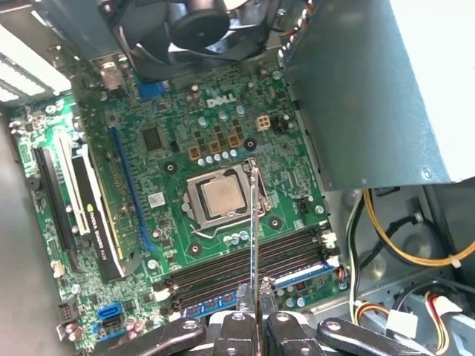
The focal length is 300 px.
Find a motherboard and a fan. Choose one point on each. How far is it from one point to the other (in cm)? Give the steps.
Motherboard: at (137, 168), depth ≈ 26.2 cm
Fan: at (171, 38), depth ≈ 17.3 cm
Gap in the image plane ≈ 8.8 cm
Depth gap = 26.2 - 17.3 = 8.9 cm
Straight-line distance = √(gap in the image plane² + depth gap²) = √(8.8² + 8.9²) = 12.5 cm
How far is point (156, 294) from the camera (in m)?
0.24
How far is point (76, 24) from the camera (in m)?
0.18
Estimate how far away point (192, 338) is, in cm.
9.1
